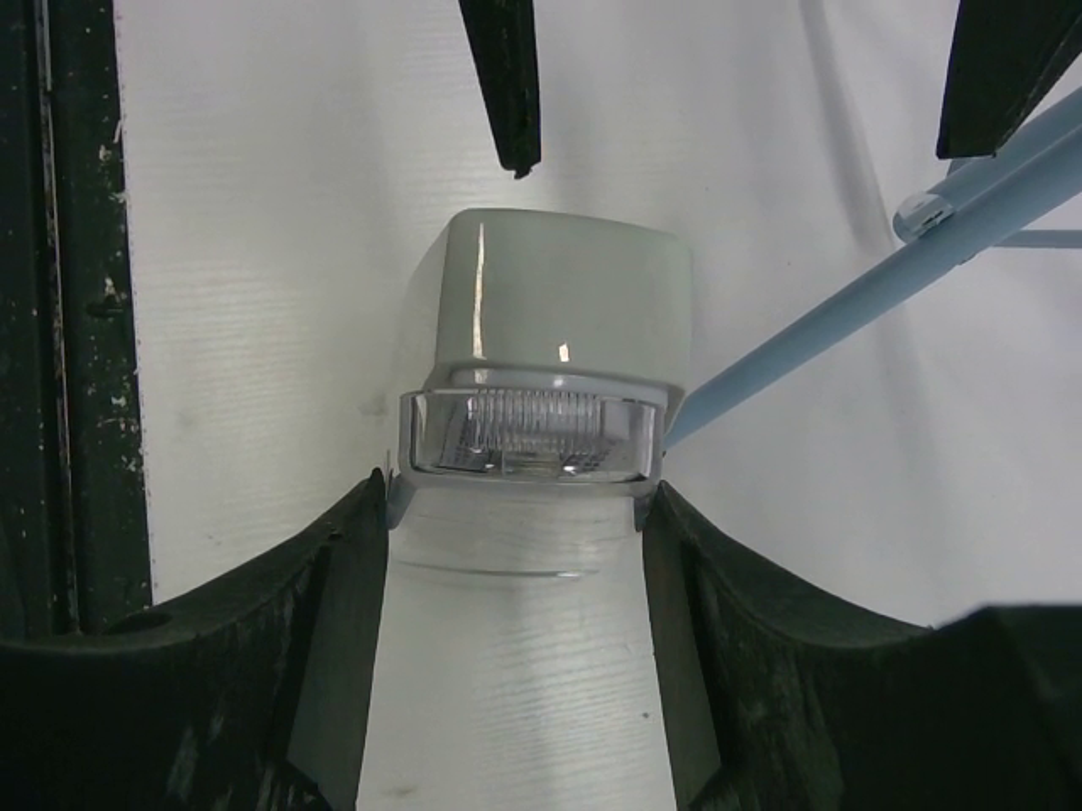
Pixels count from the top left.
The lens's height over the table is 290 mm.
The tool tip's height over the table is 140 mm.
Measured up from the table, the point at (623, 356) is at 198 mm.
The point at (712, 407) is 62 mm above the table.
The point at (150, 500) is 0 mm above the table.
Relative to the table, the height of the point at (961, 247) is 144 mm.
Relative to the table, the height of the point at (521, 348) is 199 mm.
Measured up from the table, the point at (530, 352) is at 199 mm.
